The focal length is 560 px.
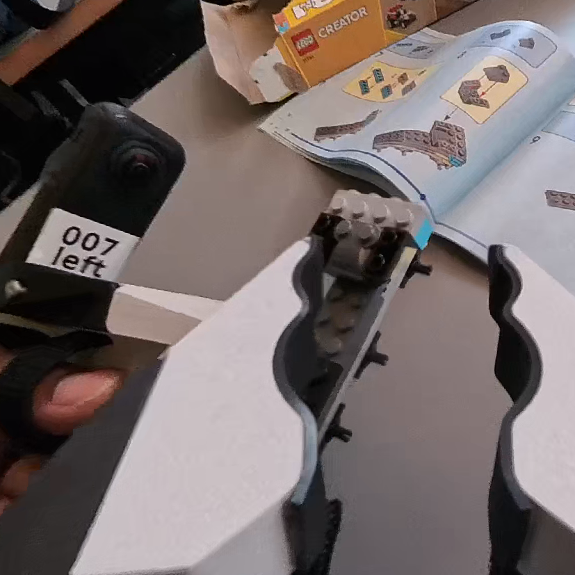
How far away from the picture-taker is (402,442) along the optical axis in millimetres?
231

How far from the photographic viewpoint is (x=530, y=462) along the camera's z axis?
0.070 metres

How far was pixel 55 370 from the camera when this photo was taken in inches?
7.58

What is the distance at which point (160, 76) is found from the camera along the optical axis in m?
1.105

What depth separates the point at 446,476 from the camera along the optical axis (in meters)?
0.213

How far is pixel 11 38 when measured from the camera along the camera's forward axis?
955 millimetres

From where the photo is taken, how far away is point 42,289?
19.8 centimetres
